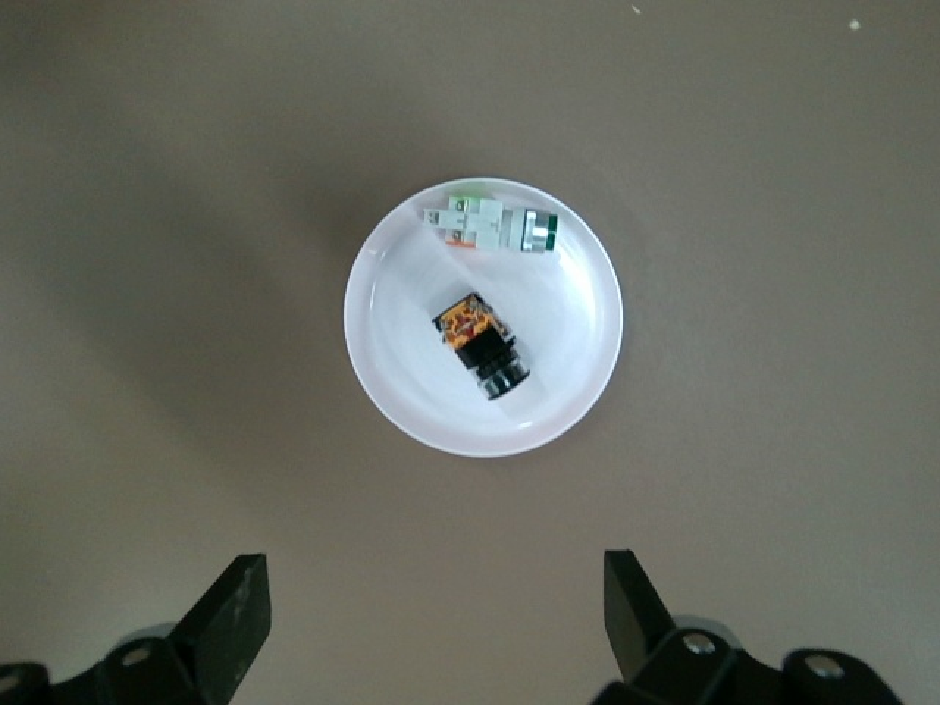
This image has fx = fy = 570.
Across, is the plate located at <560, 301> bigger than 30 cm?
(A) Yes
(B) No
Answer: (B) No
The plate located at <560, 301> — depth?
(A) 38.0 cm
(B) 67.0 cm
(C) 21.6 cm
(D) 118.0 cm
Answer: (A) 38.0 cm
